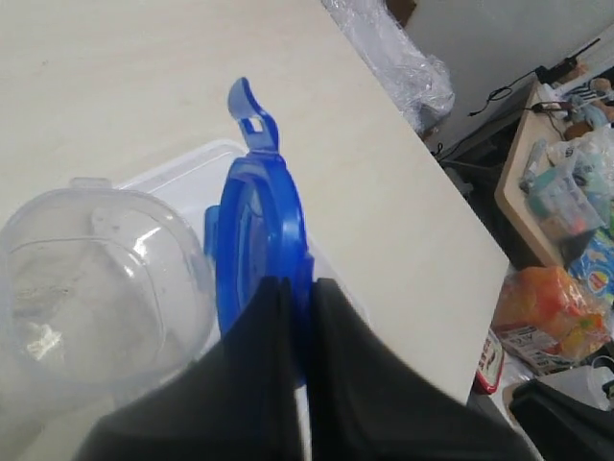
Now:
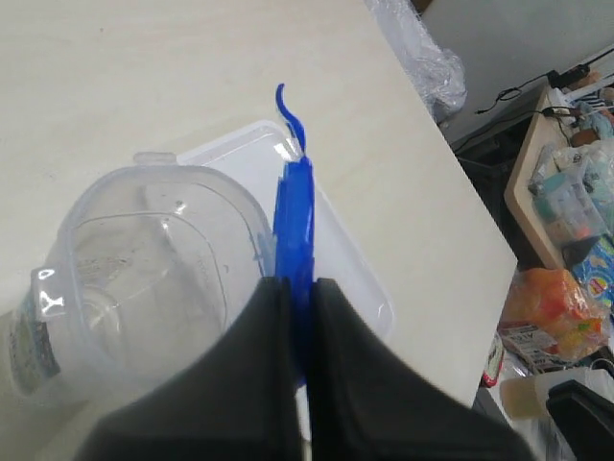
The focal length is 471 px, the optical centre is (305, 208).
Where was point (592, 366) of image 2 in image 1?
[594, 364]
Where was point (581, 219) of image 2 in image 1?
[576, 213]
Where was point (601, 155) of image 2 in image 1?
[592, 146]
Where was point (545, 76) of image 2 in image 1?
[534, 72]
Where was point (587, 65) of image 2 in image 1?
[574, 58]
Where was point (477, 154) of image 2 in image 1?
[475, 156]
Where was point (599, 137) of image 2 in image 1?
[592, 129]
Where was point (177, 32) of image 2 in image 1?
[125, 59]
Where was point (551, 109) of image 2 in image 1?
[540, 104]
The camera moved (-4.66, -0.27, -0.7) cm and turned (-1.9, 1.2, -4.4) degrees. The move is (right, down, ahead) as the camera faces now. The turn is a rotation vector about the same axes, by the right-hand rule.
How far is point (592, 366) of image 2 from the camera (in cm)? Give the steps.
In image 1: (594, 364)
Lens distortion: small
Without the rotation = (594, 364) rotated by (1.9, -1.2, 4.4) degrees = (566, 366)
Disparity in x = 566 - 592 = -26 px
Pixels from centre = 566 - 305 = 261 px
Depth = (focal length * move right - pixels from centre * move ahead) / disparity = (471 * (-4.66) - 261 * (-0.7)) / (-26) = (-2194.86 - (-182.7)) / (-26) = -2012.16 / (-26) = 77.4 cm
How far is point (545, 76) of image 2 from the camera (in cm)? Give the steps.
In image 1: (534, 72)
Lens distortion: small
Without the rotation = (534, 72) rotated by (1.9, -1.2, 4.4) degrees = (534, 74)
Disparity in x = 534 - 545 = -11 px
Pixels from centre = 534 - 305 = 229 px
Depth = (focal length * move right - pixels from centre * move ahead) / disparity = (471 * (-4.66) - 229 * (-0.7)) / (-11) = (-2194.86 - (-160.3)) / (-11) = -2034.56 / (-11) = 185.0 cm
